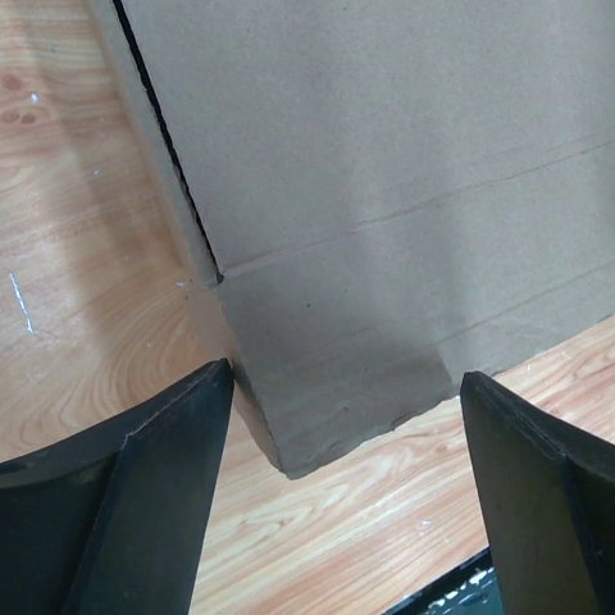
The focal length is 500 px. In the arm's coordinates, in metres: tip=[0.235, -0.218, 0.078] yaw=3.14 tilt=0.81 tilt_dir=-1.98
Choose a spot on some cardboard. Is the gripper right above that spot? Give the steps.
Cardboard: at (434, 186)
Spot straight below the gripper: (344, 374)
Offset right in the image ≈ 0.026 m
Offset up in the image ≈ 0.056 m
Image right, in the arm's axes = (cos(yaw), sin(yaw)) = (cos(3.14), sin(3.14)) = (-1.000, 0.002)
Image up, in the arm's axes = (-sin(yaw), cos(yaw)) = (-0.002, -1.000)
Move = offset right × image right + offset up × image up = 0.026 × (-1.000, 0.002) + 0.056 × (-0.002, -1.000) = (-0.026, -0.056) m
New position = tip + move = (0.235, -0.218) + (-0.026, -0.056) = (0.209, -0.274) m
Distance to move = √((-0.026)² + (-0.056)²) = 0.062 m
Lined up (within 0.02 m)? 0.062 ≥ 0.02, so no
